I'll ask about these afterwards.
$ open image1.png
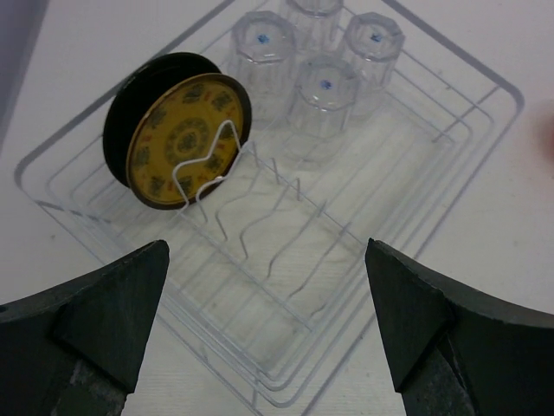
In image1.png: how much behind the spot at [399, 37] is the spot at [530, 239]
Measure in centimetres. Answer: 6.2 cm
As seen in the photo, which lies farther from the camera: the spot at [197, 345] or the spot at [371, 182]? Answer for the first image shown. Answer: The spot at [371, 182]
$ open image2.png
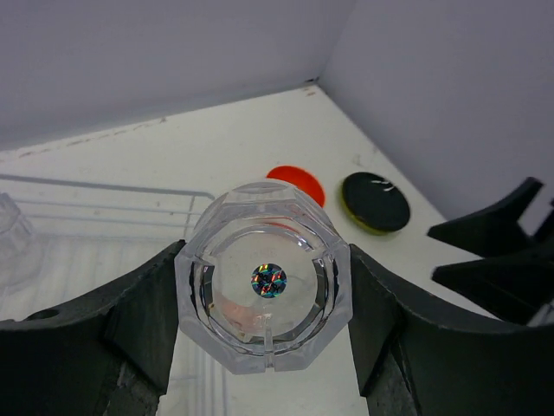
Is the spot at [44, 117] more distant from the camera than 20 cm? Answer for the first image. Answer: Yes
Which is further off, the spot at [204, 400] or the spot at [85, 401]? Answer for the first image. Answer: The spot at [204, 400]
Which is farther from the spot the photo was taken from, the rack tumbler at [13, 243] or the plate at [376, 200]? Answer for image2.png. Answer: The plate
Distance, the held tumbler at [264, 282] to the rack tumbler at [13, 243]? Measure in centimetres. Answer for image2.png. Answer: 40.6 cm
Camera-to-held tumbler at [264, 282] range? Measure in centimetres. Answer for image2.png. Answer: 11.9 cm
